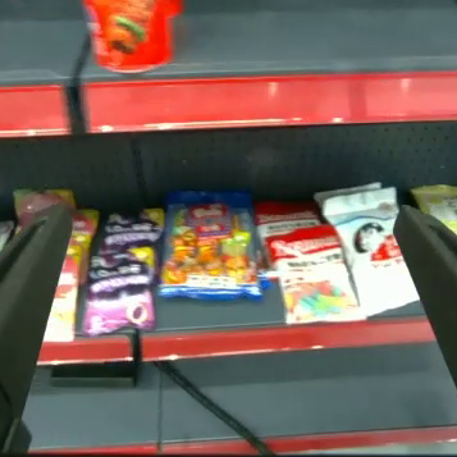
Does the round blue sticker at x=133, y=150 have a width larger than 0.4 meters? not in the image
